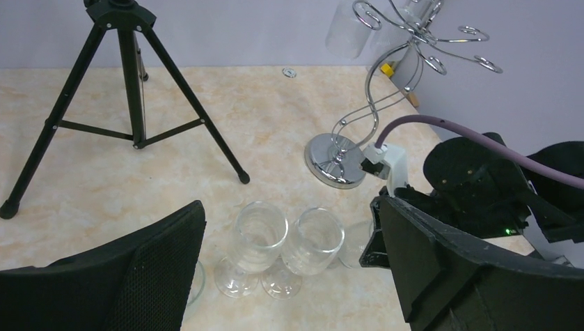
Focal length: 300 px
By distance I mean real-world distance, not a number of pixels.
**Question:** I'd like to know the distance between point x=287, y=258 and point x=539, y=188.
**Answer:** About 266mm.

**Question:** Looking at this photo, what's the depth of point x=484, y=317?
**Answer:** About 68mm.

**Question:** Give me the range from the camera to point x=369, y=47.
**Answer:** About 956mm.

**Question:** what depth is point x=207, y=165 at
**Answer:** About 576mm.

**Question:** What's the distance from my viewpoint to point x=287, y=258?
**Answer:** About 366mm.

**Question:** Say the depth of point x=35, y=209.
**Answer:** About 440mm.

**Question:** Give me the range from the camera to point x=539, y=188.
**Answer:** About 265mm.

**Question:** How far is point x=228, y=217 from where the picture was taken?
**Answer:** About 524mm.

